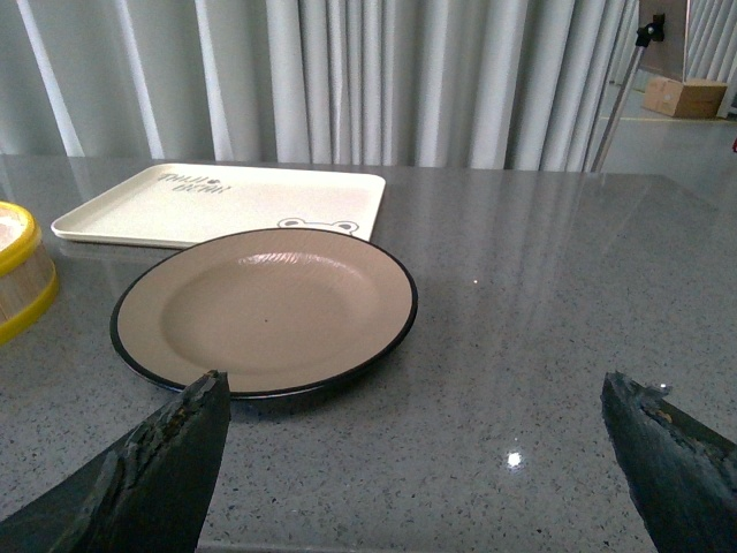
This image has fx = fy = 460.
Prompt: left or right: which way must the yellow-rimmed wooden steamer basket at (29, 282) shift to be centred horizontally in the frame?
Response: right

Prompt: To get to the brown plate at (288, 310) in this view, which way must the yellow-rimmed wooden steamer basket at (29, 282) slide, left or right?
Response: right

